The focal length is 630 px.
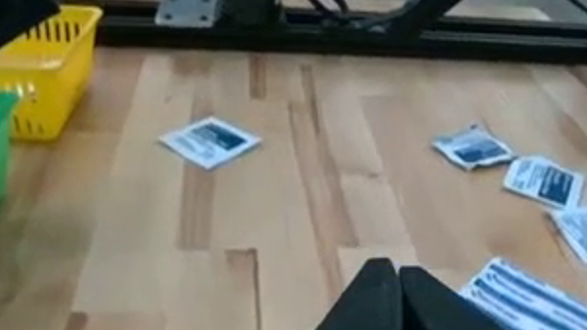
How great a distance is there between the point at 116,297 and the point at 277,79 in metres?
0.27

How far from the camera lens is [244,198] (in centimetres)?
38.5

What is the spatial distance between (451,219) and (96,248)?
0.20 meters

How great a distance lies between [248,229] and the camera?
0.36 metres

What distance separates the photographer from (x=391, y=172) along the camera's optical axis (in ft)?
1.37

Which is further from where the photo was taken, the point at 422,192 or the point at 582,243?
the point at 422,192

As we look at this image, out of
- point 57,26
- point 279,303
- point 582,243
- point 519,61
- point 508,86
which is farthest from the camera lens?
point 519,61

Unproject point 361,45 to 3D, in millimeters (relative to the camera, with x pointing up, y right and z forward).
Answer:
(110, 65, 587)

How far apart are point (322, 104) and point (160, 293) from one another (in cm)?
23.4

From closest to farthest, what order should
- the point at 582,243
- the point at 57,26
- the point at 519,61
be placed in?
the point at 582,243
the point at 57,26
the point at 519,61

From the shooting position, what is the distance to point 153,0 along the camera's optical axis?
2.029 feet

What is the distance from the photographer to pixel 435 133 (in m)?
0.47

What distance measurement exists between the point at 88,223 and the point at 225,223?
2.91 inches

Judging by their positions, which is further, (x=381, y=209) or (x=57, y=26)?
(x=57, y=26)

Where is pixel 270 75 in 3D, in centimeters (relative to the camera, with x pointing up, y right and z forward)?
(7.5, -1.8, 54.0)

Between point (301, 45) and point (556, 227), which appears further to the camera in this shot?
point (301, 45)

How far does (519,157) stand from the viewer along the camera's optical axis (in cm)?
44.7

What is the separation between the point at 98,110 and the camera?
1.538ft

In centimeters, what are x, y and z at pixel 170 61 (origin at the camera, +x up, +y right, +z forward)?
(8.7, -10.3, 54.9)

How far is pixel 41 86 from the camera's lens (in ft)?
1.32

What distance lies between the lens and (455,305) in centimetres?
8.6

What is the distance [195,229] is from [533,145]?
0.26 m

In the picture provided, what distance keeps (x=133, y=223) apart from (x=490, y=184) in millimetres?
228
